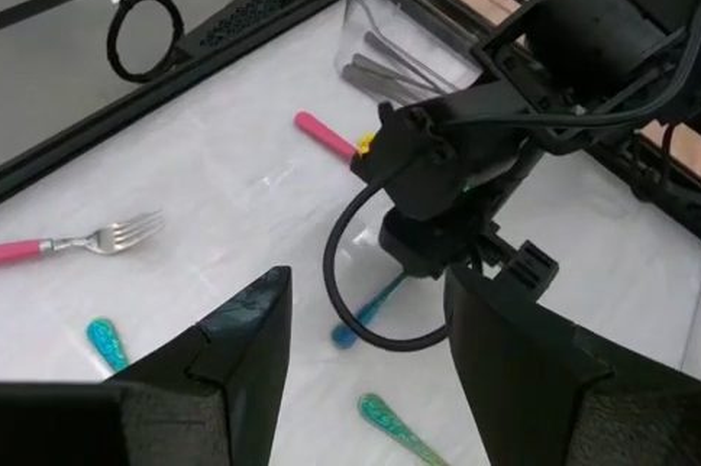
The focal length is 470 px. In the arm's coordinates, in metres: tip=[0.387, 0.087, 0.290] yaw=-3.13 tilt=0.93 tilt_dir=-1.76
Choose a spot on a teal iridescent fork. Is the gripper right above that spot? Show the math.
Teal iridescent fork: pixel (375, 410)
Where the gripper would land: (234, 433)
Error right in the picture ≈ 0.109 m
Error up in the picture ≈ 0.019 m
Picture right, in the arm's axes = (cos(yaw), sin(yaw)) = (cos(-3.13), sin(-3.13)) = (-1.000, -0.012)
Picture up, in the arm's axes = (-sin(yaw), cos(yaw)) = (0.012, -1.000)
Move = error right × picture right + error up × picture up = 0.109 × (-1.000, -0.012) + 0.019 × (0.012, -1.000) = (-0.109, -0.020) m
Target = tip + move = (0.387, 0.087) + (-0.109, -0.020) = (0.278, 0.067) m
Distance to move = √((-0.109)² + (-0.020)²) = 0.111 m
Lined up (within 0.02 m)? 0.111 ≥ 0.02, so no
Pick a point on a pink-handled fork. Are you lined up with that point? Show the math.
Pink-handled fork: pixel (115, 239)
Where the gripper would land: (234, 433)
Error right in the picture ≈ -0.114 m
Error up in the picture ≈ 0.143 m
Picture right, in the arm's axes = (cos(yaw), sin(yaw)) = (cos(-3.13), sin(-3.13)) = (-1.000, -0.012)
Picture up, in the arm's axes = (-sin(yaw), cos(yaw)) = (0.012, -1.000)
Move = error right × picture right + error up × picture up = -0.114 × (-1.000, -0.012) + 0.143 × (0.012, -1.000) = (0.116, -0.142) m
Target = tip + move = (0.387, 0.087) + (0.116, -0.142) = (0.503, -0.055) m
Distance to move = √(0.116² + (-0.142)²) = 0.183 m
Lined up (within 0.02 m)? 0.183 ≥ 0.02, so no
